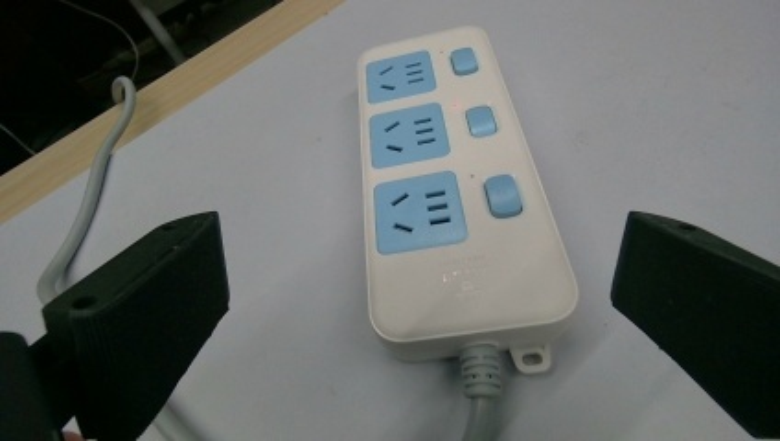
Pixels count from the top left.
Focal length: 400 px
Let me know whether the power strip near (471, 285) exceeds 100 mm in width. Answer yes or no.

no

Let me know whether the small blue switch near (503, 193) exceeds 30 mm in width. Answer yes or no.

no

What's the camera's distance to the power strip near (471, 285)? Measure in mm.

137 mm

